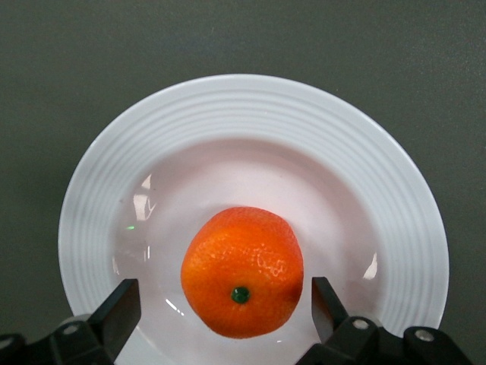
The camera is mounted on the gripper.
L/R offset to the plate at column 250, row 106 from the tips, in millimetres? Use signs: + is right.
13

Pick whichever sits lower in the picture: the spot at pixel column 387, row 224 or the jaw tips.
The jaw tips

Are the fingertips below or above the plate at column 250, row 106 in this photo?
Below

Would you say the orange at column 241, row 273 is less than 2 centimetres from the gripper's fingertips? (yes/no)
No

